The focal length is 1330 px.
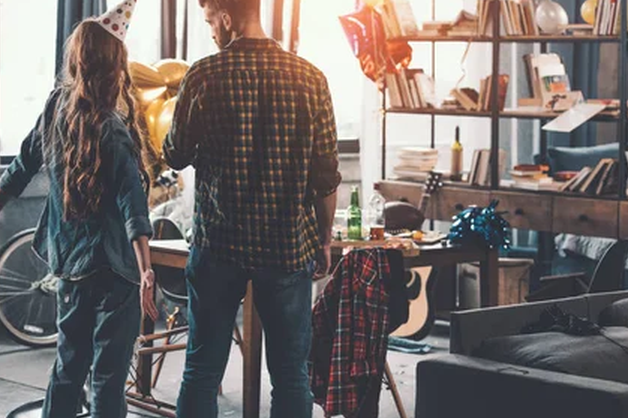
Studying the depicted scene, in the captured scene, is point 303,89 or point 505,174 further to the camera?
point 505,174

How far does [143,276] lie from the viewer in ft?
12.8

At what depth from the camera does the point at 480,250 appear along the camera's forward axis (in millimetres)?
5771

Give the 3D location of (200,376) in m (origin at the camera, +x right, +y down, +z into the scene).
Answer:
(-0.34, 0.50, 3.94)

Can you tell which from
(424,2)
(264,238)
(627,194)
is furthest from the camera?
(424,2)

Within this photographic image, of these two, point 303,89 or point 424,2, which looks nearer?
point 303,89

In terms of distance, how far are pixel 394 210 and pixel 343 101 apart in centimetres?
317

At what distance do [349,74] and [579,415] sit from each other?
586 centimetres

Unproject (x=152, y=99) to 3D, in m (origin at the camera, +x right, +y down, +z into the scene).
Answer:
(-0.78, -0.53, 6.43)

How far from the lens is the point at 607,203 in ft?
22.7

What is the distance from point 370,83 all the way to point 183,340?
7.34 feet

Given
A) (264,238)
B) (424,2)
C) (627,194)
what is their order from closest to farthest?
(264,238)
(627,194)
(424,2)

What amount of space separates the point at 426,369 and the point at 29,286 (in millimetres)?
4092

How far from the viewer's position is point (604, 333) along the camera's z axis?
401 centimetres

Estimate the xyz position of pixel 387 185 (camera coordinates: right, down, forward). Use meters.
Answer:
(0.44, -0.14, 7.96)

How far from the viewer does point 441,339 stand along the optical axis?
24.7 feet

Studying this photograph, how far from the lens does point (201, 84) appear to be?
384 cm

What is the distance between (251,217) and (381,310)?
131 cm

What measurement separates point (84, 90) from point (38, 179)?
12.7ft

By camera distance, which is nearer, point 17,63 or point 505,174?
point 17,63

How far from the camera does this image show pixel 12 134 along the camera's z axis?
308 inches

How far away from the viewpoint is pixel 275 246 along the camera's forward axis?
3.84 metres

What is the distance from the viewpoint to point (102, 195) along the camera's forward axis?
401 cm
